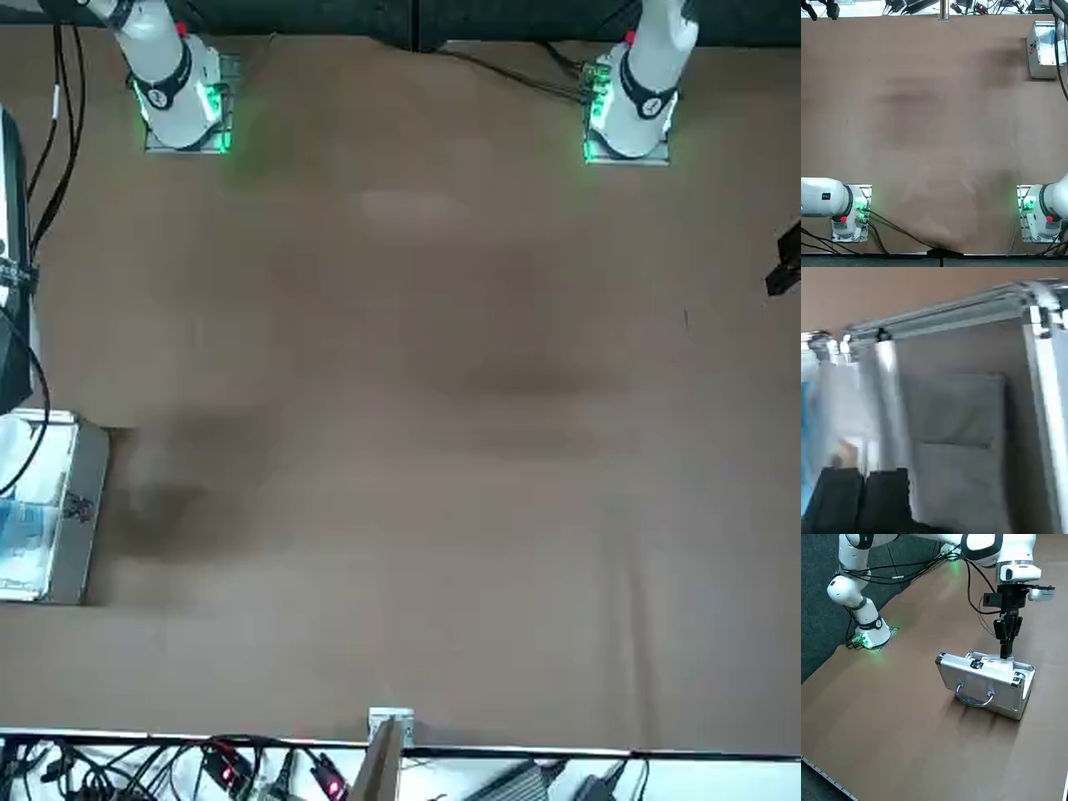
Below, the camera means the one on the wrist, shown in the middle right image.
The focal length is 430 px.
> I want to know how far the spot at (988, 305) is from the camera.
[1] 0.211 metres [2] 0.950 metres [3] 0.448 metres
[1]
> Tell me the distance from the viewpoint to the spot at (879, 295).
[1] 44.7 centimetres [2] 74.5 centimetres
[1]
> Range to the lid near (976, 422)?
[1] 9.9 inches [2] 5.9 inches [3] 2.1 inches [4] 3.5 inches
[1]
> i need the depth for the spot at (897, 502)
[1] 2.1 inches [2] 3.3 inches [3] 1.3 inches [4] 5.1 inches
[4]
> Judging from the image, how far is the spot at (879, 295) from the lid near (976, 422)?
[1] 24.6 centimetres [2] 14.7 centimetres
[1]
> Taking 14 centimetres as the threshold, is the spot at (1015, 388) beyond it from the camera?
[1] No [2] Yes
[2]
